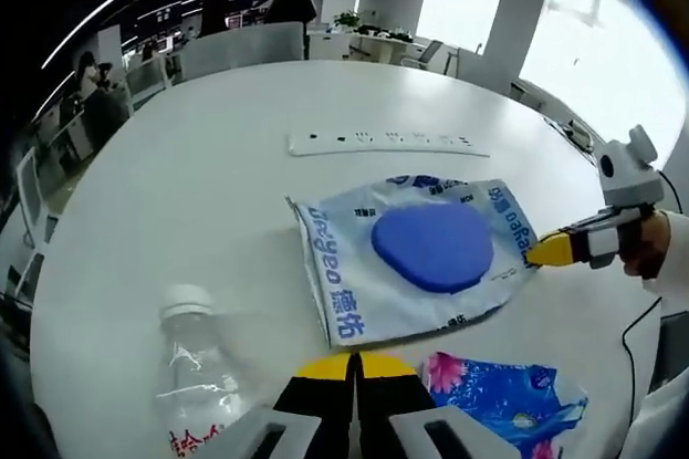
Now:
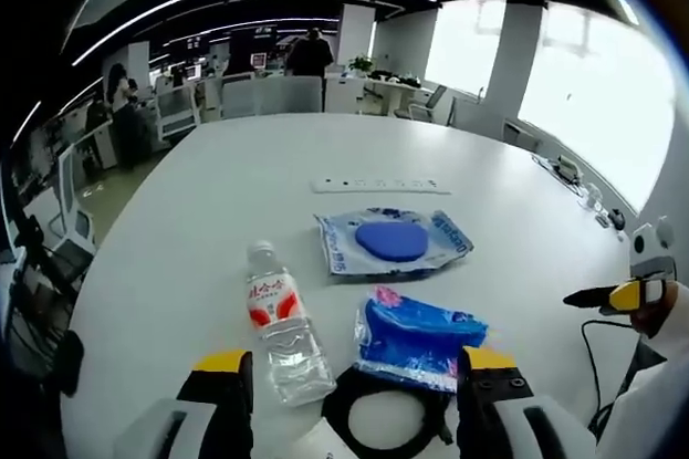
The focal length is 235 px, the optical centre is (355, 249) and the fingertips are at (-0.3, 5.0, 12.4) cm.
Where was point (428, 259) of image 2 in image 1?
[496, 279]
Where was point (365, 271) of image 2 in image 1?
[401, 329]
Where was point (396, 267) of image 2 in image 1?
[455, 309]
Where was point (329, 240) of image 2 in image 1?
[322, 261]
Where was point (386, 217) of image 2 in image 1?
[420, 194]
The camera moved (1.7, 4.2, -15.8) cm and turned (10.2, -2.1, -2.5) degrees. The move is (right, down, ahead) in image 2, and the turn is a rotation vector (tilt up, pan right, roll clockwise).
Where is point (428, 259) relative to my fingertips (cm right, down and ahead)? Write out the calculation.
Same point in image 1: (496, 279)
Lens distortion: too large to triangulate
Estimated depth ~ 30.7 cm
Right of the camera ~ 9.9 cm
Down from the camera ~ 1.3 cm
From the fingertips = (right, down, depth) - fingertips = (9.9, 1.3, 30.7) - (-0.3, 5.0, 12.4) = (10.2, -3.7, 18.3) cm
Between the fingers? no
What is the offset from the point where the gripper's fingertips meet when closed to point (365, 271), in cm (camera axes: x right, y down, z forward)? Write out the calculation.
Same point in image 1: (401, 329)
Lens distortion: small
Without the rotation = (401, 329) rotated by (-10.2, 2.1, 2.5) degrees = (409, 383)
Parallax in y = 383 - 271 = 112 px
Pixels from centre = 383 - 249 = 134 px
Depth = (focal length * move down - pixels from centre * move ahead) / parallax = (235 * 4.2 - 134 * (-15.8)) / 112 = (987 - (-2117.2)) / 112 = 3104.2 / 112 = 27.7 cm
Right of the camera = (x - centre x) * depth / focal length = (365 - 355) * 27.7 / 235 = 1.2 cm
Down from the camera = (y - centre y) * depth / focal length = (271 - 249) * 27.7 / 235 = 2.6 cm
From the fingertips = (right, down, depth) - fingertips = (1.2, 2.6, 27.7) - (-0.3, 5.0, 12.4) = (1.5, -2.4, 15.3) cm
Between the fingers? no
